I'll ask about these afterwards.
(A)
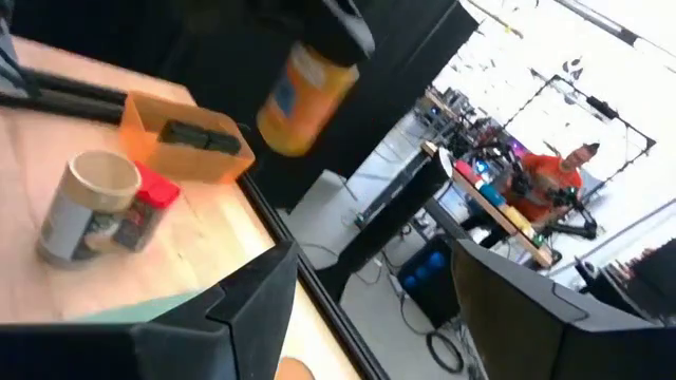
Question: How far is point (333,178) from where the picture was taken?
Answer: It's roughly 3.15 m from the lens.

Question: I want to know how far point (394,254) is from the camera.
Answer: Maybe 2.79 m.

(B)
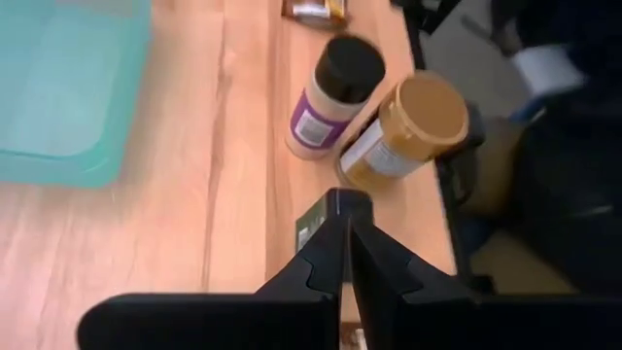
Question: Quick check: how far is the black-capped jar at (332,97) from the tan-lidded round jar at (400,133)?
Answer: 0.05 m or so.

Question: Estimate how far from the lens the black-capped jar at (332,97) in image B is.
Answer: The black-capped jar at (332,97) in image B sits about 0.22 m away.

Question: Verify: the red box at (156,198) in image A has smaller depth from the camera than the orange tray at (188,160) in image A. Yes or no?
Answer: yes

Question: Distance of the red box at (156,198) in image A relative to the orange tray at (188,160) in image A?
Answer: 0.16 m or so.

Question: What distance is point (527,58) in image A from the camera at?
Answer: It's 3.14 m away.

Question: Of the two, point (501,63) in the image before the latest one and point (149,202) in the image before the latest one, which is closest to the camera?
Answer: Point (149,202) in the image before the latest one is in front.

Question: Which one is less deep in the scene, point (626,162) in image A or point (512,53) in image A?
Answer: It's point (626,162) in image A.

